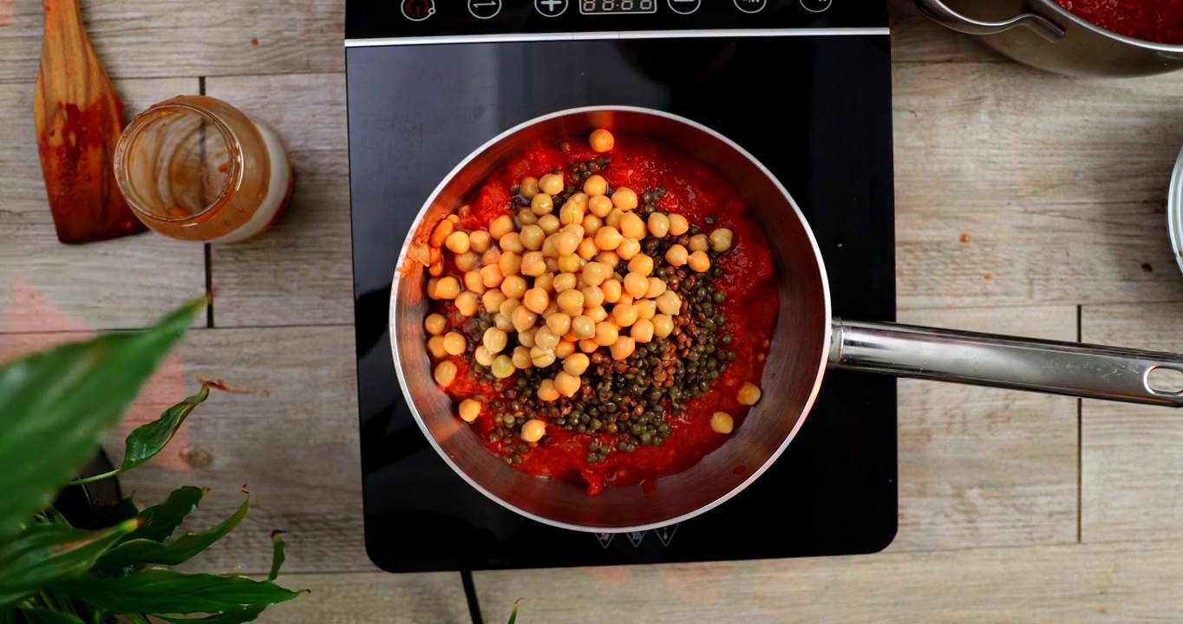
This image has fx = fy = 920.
width of the pile of chickpeas located at (561, 282) in scene: 16.0 centimeters
width of the pot rim located at (725, 496) in scene: 20.9 centimeters
width of the glass jar located at (202, 172) in scene: 7.7 centimeters
